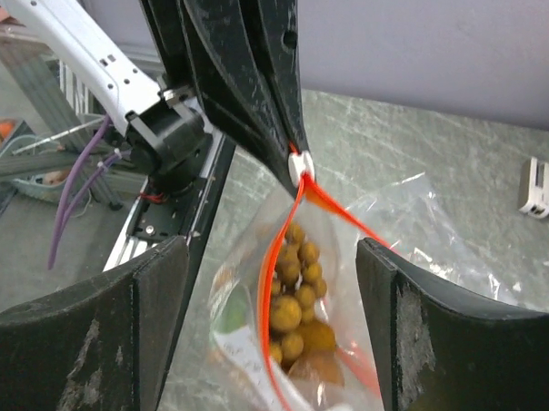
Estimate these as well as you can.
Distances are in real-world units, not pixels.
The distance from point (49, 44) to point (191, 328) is 360 millimetres.
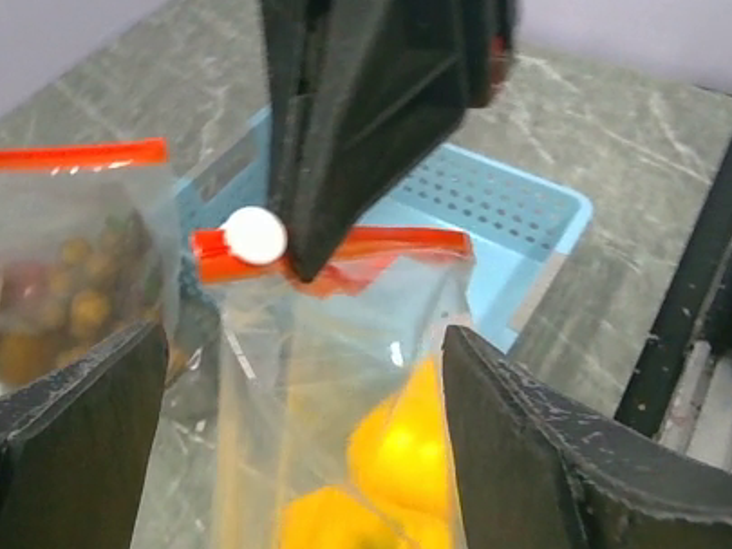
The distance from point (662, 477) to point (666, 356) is 524 millimetres.
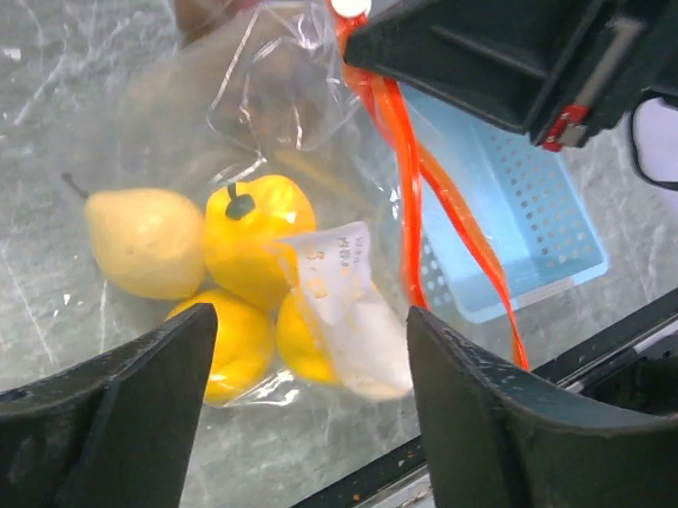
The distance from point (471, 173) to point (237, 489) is 418 millimetres.
